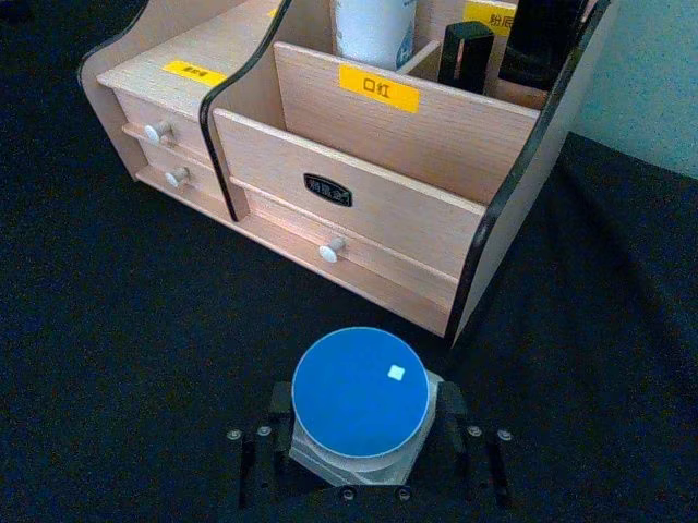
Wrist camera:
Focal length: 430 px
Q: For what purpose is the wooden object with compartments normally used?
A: It is normally used for storing and organising small items.
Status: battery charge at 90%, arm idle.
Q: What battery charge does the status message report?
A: The status message reports a battery charge of 90%.
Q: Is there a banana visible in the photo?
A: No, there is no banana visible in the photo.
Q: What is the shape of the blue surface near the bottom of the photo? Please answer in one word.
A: Round
Q: Along the camera's depth axis, how much farther is the black tabletop at <108, 360> than the tiered storage box at <371, 191>? In millimeters, please.
A: 37
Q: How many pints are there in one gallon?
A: Eight pints
